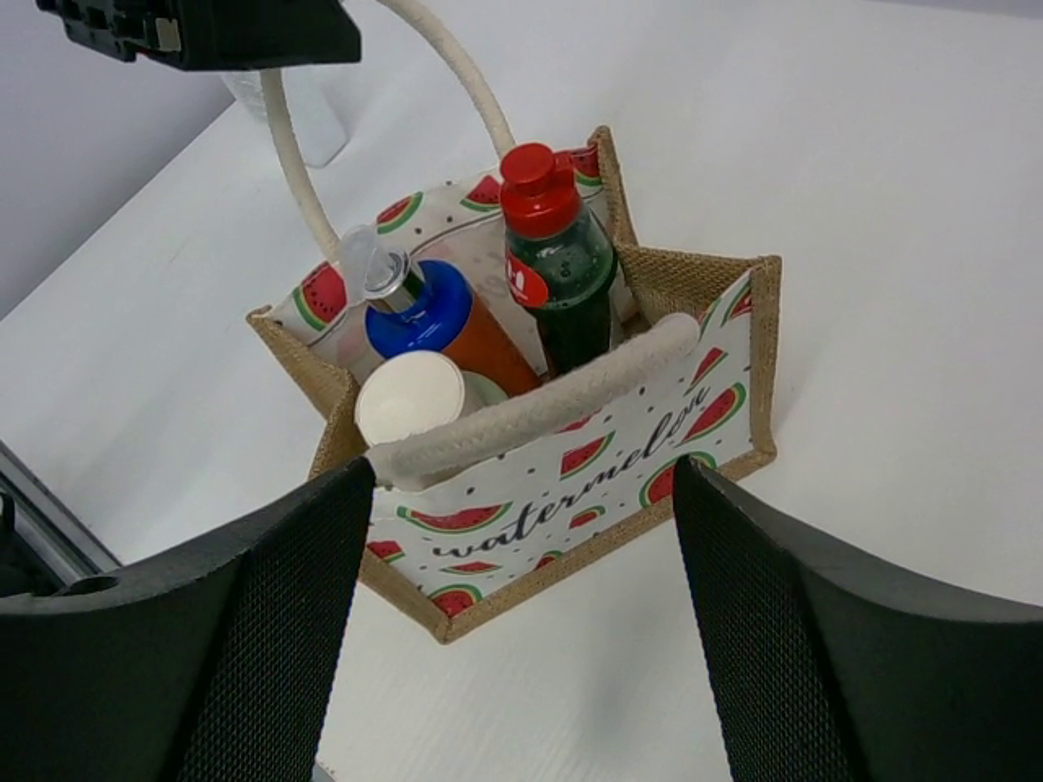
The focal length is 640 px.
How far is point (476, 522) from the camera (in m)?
0.263
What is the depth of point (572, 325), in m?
0.275
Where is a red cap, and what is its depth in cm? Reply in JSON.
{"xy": [538, 196], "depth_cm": 23.6}
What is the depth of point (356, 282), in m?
0.288
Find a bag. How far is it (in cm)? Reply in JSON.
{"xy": [566, 476], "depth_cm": 26.3}
